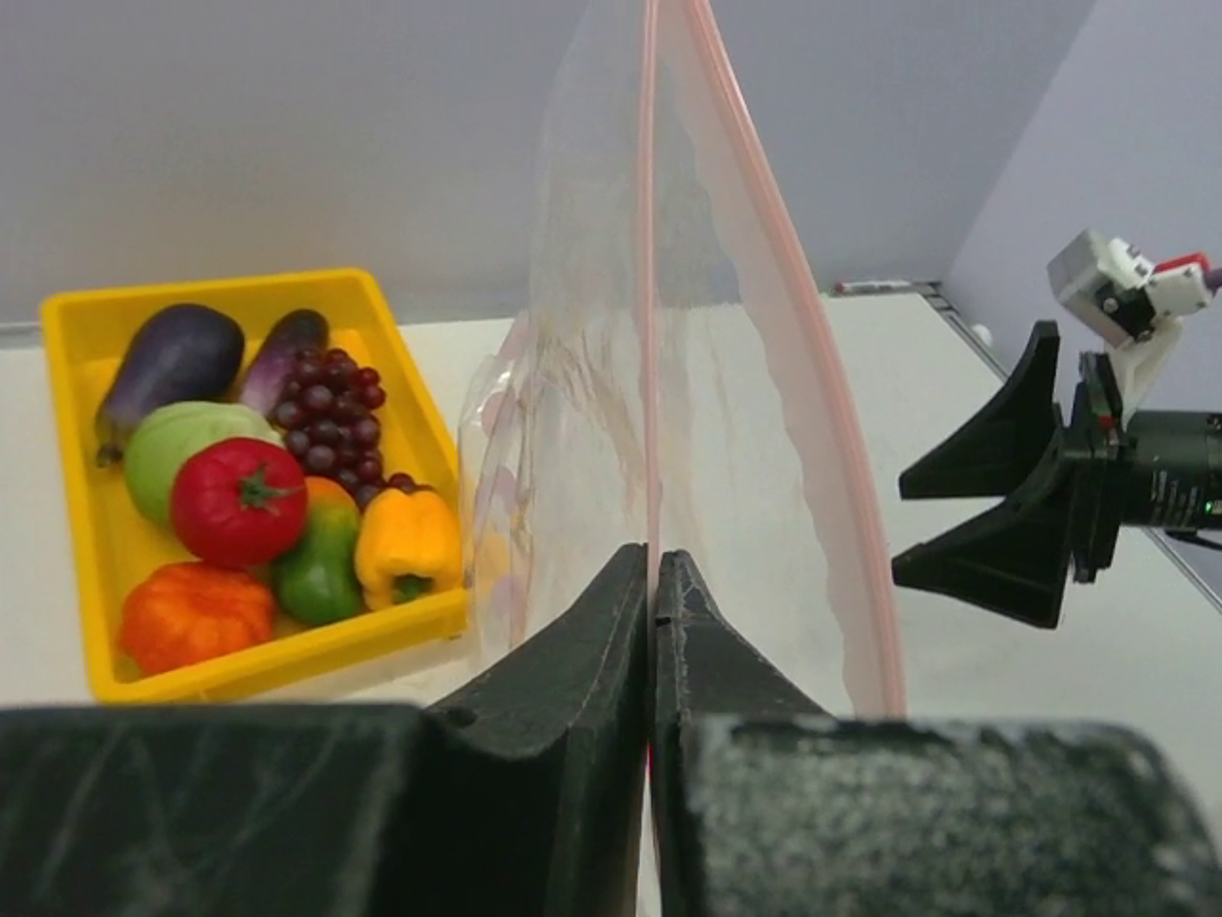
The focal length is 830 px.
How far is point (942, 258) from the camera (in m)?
1.140
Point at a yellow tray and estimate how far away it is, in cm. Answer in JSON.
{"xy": [92, 319], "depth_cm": 64.4}
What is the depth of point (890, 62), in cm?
85.5
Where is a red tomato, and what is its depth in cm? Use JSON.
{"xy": [237, 505], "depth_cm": 49.2}
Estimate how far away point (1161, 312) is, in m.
0.332
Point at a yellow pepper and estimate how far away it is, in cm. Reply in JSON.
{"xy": [407, 549], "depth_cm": 55.0}
